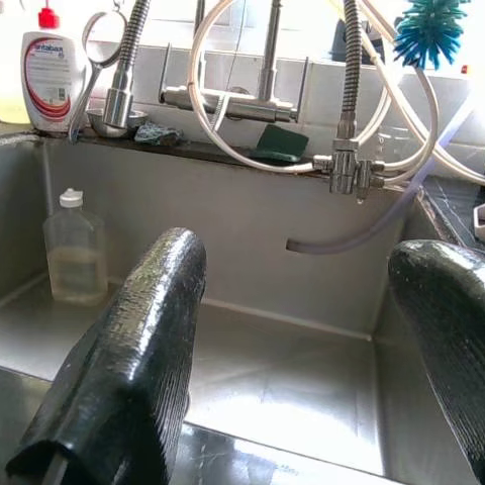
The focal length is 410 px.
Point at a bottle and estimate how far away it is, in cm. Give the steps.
Position in the image: (76, 249)
Endpoints: (46, 249), (105, 243)
Apparent span = √((105 − 46)² + (249 − 243)²) = 59 px
Real span ≈ 8.2 cm
Depth = focal length × real span / apparent span = 410 × 8.2 / 59 = 57.0 cm
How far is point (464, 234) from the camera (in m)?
0.334
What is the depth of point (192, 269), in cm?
8.6
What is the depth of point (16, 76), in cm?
59.9
